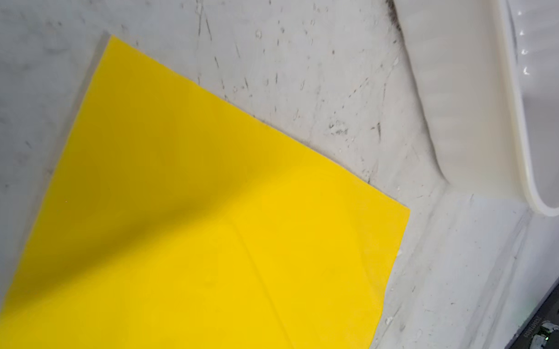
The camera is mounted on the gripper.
- Which is more close to camera, pixel (272, 245) or pixel (410, 85)?
- Pixel (272, 245)
- Ranking the napkin seen at (208, 265) and pixel (433, 10) by distance from the camera, which comes out farther?
- Pixel (433, 10)
- Pixel (197, 175) — depth (cm)?
- 14.6 centimeters
- Now determine: pixel (451, 278) or pixel (526, 326), which is farther from the camera?
- Pixel (526, 326)
- In this picture, how far from the camera is pixel (305, 159) (cm)?
- 17.5 centimeters
